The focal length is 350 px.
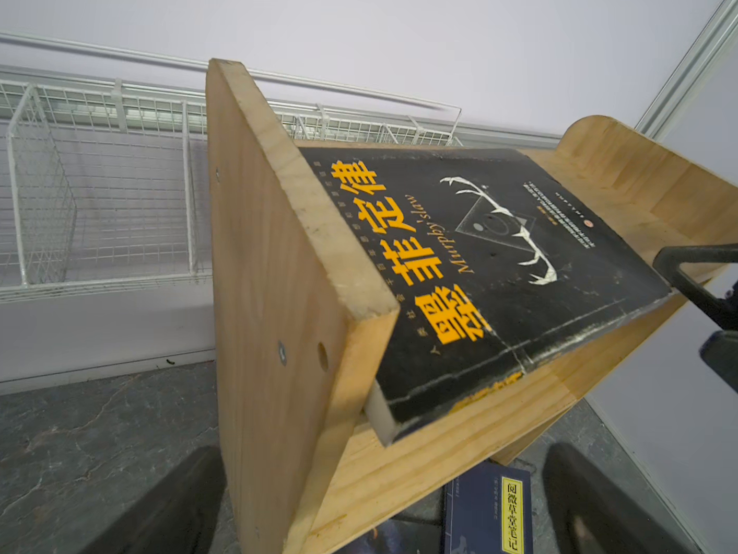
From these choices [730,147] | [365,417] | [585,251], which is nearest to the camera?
[365,417]

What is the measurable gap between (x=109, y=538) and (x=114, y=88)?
0.379m

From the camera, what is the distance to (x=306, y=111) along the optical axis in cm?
39.4

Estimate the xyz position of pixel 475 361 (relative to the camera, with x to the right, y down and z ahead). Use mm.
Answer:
(40, 29, 131)

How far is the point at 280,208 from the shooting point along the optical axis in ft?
0.382

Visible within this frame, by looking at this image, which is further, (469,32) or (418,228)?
(469,32)

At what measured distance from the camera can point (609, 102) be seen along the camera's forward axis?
1.895 ft

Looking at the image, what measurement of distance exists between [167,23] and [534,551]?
748 millimetres

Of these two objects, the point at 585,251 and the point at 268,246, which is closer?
the point at 268,246

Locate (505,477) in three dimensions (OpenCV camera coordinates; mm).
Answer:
(213, 292, 553)

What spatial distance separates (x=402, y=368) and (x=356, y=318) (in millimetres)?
44

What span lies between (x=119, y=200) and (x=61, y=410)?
0.297 m

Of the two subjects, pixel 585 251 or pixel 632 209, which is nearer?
pixel 585 251

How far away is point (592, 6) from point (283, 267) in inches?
22.43

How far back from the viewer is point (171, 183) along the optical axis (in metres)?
0.419

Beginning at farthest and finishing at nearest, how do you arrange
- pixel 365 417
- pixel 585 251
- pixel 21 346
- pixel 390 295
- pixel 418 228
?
pixel 21 346
pixel 585 251
pixel 418 228
pixel 365 417
pixel 390 295

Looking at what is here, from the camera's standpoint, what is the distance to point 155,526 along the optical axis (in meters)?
0.070

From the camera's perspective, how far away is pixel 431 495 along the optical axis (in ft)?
1.751

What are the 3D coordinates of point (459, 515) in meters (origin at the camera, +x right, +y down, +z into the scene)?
(0.131, 0.318, 0.511)

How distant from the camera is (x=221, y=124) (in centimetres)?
18.2

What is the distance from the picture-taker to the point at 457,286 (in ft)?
0.520

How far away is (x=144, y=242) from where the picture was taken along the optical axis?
46.1 centimetres

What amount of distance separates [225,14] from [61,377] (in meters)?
0.519
